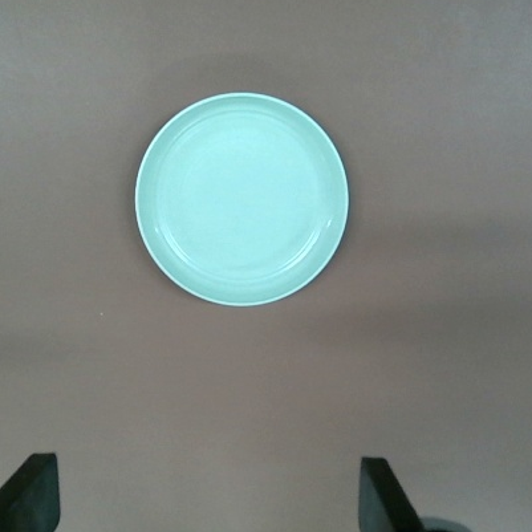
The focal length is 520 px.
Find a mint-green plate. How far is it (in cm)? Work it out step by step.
Position in the image: (242, 186)
Endpoints: (135, 199), (348, 199)
Size in pixels = 348 - 135 = 213 px
Actual size ≈ 19.8 cm
Distance from the camera = focal length * actual size / size in pixels = 520 * 19.8 / 213 = 48.3 cm
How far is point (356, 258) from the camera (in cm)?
52.0
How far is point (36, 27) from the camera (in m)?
0.453
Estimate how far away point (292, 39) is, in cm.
46.1
